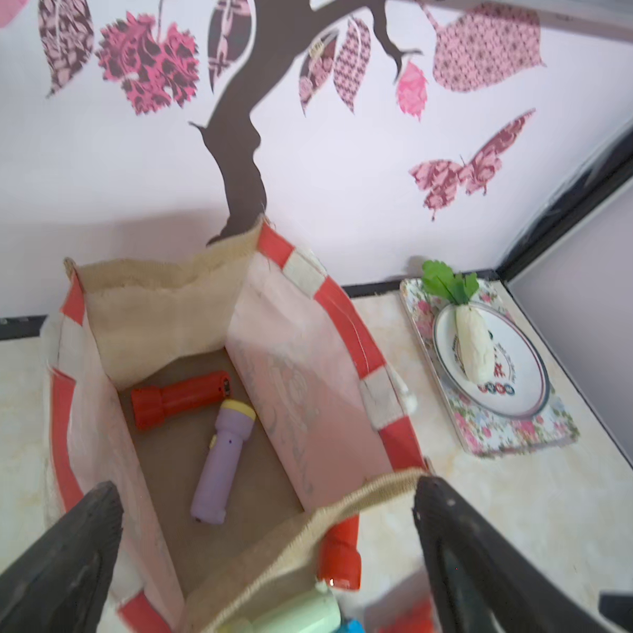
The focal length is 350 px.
**Question:** which direction does the bag located at (x=255, y=299) need to be dragged to reach the red flashlight located at (x=156, y=403), right or left?
**Answer:** Left.

**Question:** The direction from the lilac flashlight located at (x=234, y=425) to the bag located at (x=255, y=299) in the image: down or up?
**Answer:** Up.

**Question:** Which way do you shift the gripper sideways to widen the gap between it and the lilac flashlight located at (x=234, y=425)?
**Answer:** Right.

**Question:** From the red flashlight located at (x=156, y=403), which vertical direction in the image leads to the bag located at (x=255, y=299)? Say up or down.
**Answer:** Up.

